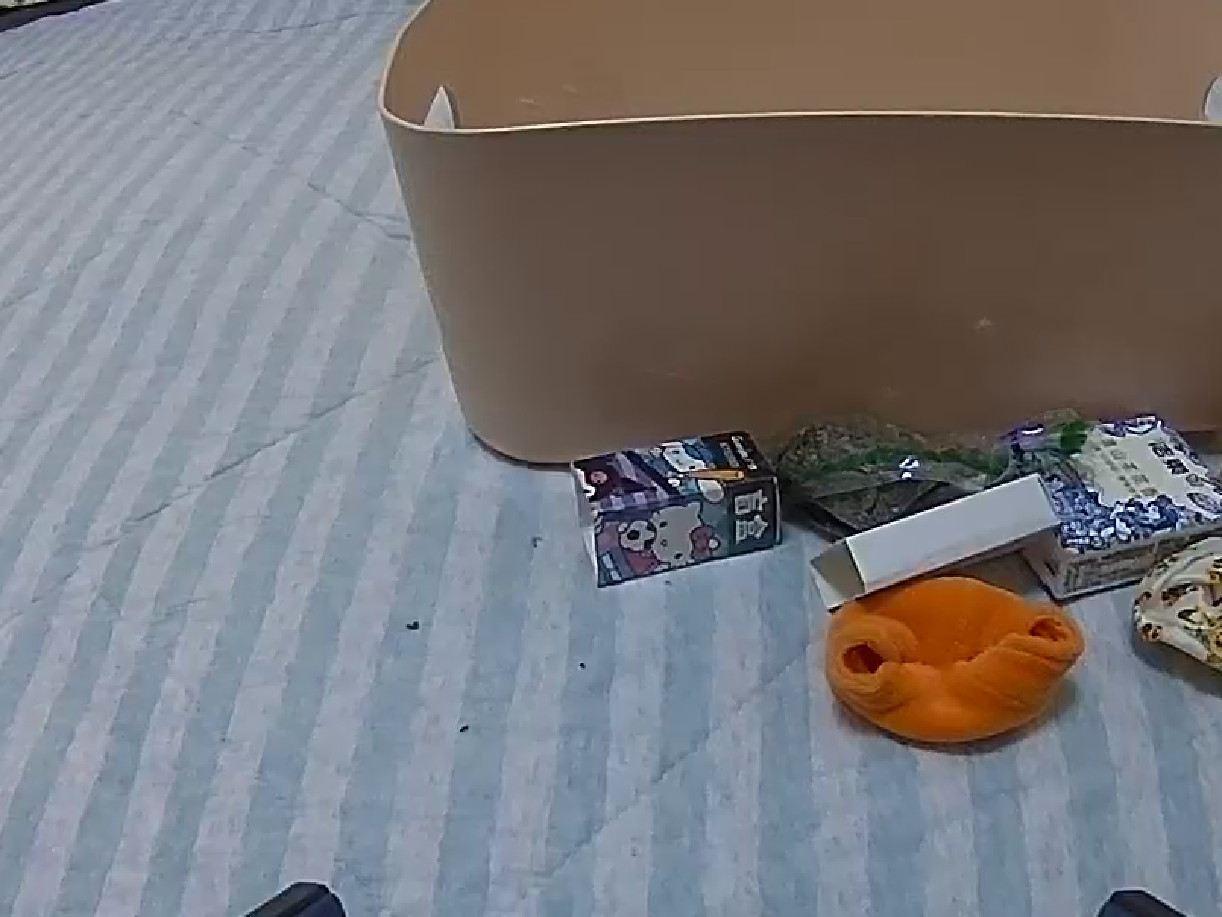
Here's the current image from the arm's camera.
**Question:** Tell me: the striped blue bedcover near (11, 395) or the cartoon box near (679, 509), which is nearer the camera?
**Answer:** The cartoon box.

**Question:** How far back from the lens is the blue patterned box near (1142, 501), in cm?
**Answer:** Approx. 29.4 cm.

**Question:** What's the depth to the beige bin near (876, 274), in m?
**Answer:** Approx. 0.279 m.

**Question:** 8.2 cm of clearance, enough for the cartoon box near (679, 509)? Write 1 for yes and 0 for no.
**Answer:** 1

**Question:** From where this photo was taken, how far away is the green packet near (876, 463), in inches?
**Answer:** Approx. 11.0 in.

